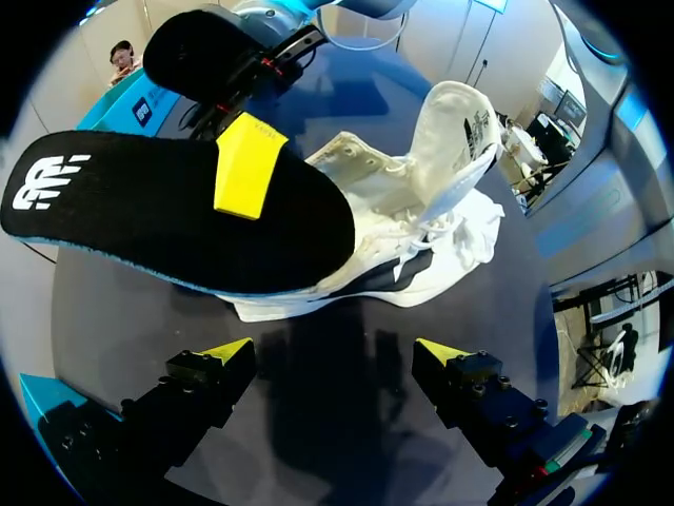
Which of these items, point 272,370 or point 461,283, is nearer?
point 272,370

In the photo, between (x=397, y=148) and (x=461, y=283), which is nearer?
(x=461, y=283)

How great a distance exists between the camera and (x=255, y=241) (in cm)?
9.3

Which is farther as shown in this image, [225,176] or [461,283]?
[461,283]

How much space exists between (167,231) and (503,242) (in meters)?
0.338

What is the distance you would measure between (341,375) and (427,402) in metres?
0.092

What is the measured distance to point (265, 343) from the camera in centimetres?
18.9

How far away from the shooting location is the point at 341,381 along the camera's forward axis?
0.180 meters

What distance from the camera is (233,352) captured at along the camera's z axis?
0.267ft

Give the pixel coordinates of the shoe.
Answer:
[442, 201]

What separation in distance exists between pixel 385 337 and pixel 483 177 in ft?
0.946

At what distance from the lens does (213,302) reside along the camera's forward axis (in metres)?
0.199

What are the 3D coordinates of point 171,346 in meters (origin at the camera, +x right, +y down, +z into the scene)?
(-0.177, 0.095, 0.178)

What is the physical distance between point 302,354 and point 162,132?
493 mm

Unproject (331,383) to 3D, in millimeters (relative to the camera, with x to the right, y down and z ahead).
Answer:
(-4, 113, 179)

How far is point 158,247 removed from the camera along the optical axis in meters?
0.059

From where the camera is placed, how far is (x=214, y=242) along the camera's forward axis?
7.7cm

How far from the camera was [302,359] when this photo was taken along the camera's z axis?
18.5cm
